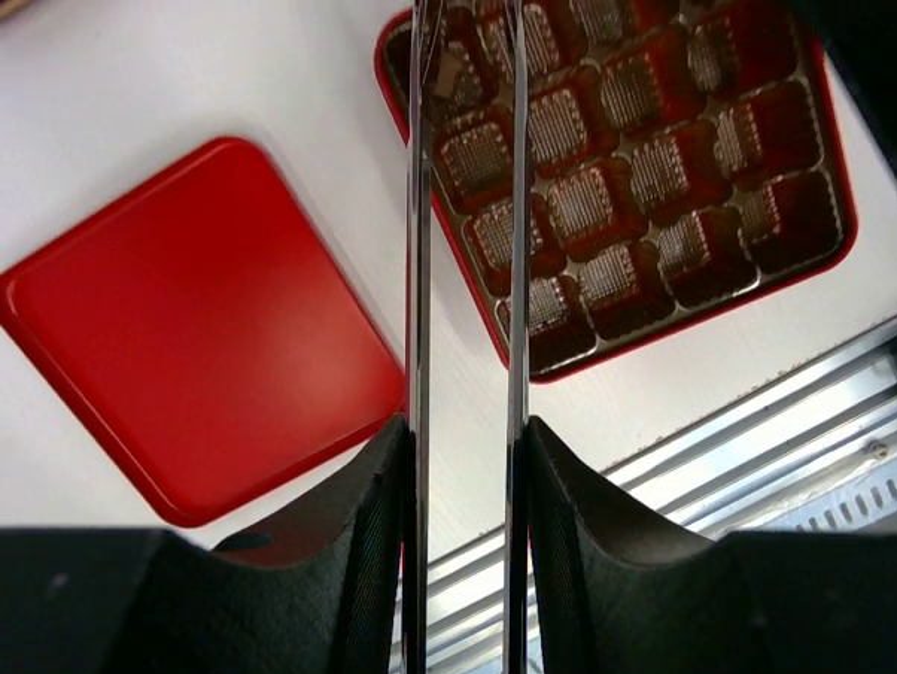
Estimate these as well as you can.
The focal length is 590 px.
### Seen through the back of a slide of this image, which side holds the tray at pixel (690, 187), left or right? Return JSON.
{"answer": "left"}

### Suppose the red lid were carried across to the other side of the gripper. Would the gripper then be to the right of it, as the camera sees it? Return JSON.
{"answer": "no"}

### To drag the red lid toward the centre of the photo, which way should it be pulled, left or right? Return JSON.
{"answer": "right"}

